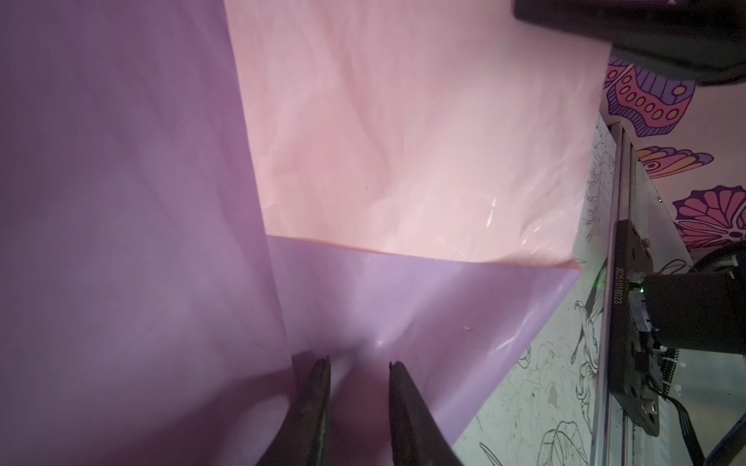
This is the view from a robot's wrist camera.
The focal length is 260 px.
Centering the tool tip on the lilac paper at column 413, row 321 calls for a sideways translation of 2.4 cm to the right.
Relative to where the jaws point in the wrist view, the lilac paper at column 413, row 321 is 0.5 cm up.
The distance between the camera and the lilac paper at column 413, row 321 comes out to 11.0 cm.
